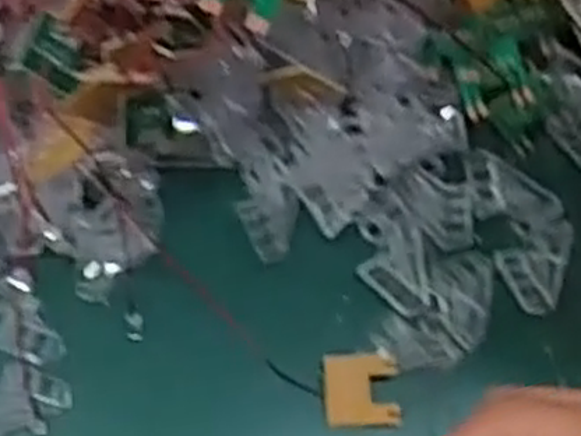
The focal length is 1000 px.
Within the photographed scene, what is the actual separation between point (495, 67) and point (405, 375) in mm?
125

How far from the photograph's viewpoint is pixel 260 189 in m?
0.39

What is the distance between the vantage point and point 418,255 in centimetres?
39.4

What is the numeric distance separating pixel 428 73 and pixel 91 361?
17.4cm

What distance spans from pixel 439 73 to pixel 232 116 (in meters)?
0.09

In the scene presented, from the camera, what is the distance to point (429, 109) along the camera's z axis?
0.41 m

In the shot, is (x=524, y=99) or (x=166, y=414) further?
(x=524, y=99)

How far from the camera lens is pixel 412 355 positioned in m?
0.38

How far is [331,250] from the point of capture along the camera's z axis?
0.39 metres

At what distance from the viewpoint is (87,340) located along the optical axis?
37.3 centimetres

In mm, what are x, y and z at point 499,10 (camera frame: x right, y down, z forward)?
(81, -81, 411)

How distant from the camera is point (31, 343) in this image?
36.6cm

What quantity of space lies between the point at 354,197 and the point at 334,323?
51mm

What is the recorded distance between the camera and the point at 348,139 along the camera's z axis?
40.0cm

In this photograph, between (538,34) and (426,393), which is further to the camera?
(538,34)

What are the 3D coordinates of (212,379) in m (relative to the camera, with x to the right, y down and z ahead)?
(-0.029, 0.060, 0.372)

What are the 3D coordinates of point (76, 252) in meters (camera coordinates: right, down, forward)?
(-0.082, 0.013, 0.379)

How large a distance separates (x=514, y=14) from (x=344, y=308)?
0.13m

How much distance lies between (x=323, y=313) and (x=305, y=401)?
0.04 m

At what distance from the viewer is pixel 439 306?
387 millimetres
